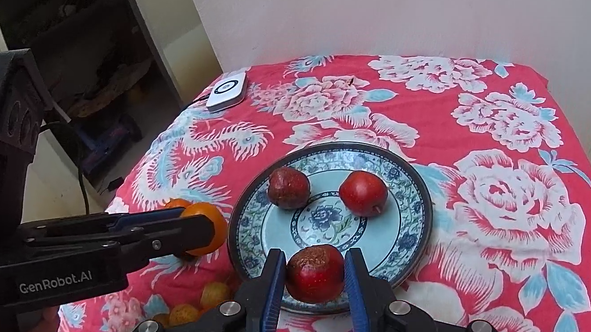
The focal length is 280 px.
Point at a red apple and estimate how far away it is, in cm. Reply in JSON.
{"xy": [364, 193], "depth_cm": 17.7}
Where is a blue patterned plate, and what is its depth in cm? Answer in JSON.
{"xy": [391, 241], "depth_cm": 17.6}
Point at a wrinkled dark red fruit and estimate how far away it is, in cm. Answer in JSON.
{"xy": [314, 271], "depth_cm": 11.8}
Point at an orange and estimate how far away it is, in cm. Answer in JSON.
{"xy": [210, 211], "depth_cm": 16.1}
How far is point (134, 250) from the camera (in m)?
0.10
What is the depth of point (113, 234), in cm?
10.1
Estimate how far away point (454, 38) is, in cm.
32.7
